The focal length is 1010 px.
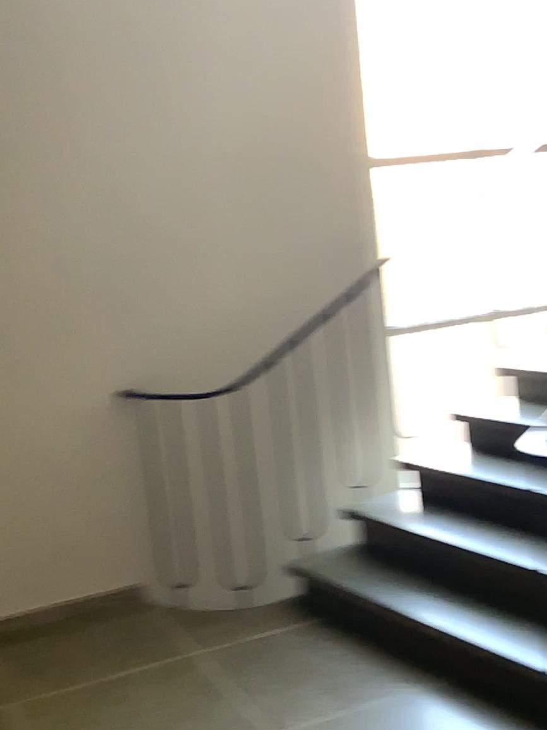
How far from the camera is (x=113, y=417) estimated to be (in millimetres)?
4319

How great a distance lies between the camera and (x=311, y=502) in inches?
185

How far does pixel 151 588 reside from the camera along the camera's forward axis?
4412mm

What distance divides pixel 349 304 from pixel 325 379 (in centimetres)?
37

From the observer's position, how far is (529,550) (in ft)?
11.7

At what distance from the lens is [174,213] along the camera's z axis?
435 cm

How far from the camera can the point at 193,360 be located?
444 cm

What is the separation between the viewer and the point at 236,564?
14.5ft

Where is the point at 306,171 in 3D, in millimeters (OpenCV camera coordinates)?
(154, -882, 4593)

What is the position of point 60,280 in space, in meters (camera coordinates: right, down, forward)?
(-0.87, -0.35, 4.17)

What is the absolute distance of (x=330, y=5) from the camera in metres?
4.57

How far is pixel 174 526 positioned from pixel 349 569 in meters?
0.78

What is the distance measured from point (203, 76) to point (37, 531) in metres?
2.05

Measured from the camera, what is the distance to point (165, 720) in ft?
10.6

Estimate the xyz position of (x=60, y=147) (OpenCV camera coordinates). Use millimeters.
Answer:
(-864, -885, 4127)
